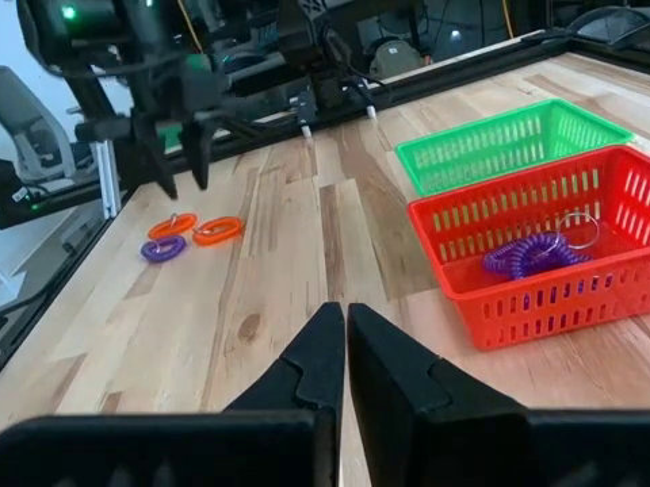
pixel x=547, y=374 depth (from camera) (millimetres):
247
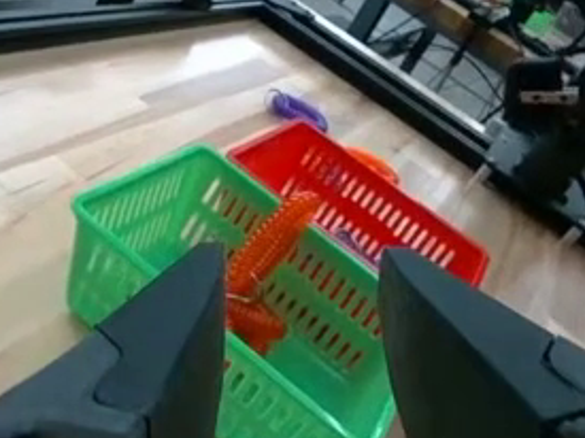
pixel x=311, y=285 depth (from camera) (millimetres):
360
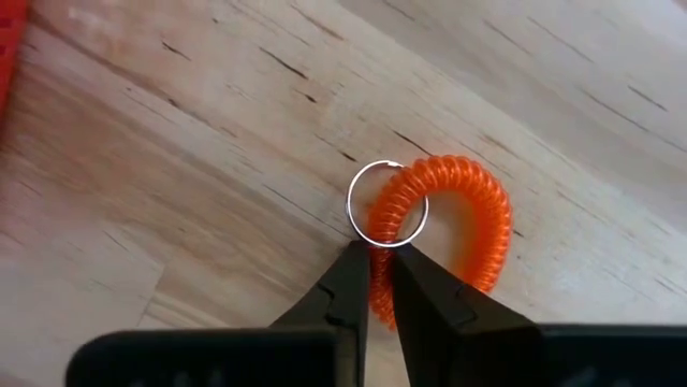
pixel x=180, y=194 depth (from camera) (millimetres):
98
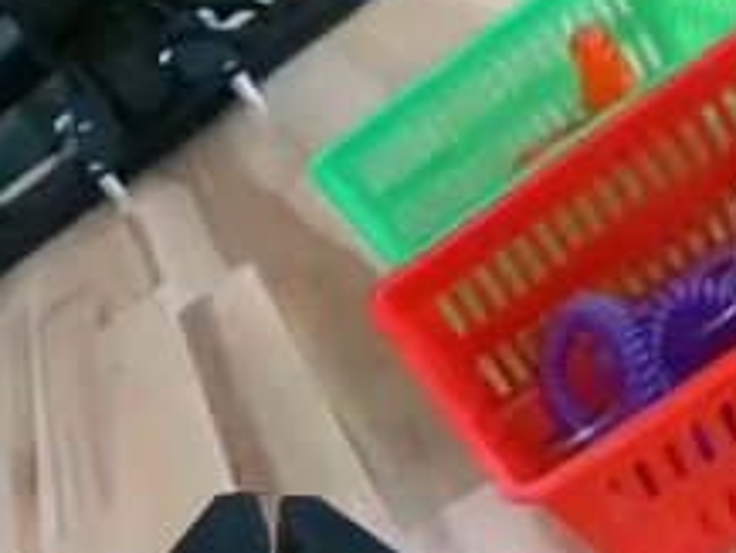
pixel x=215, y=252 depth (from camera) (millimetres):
560
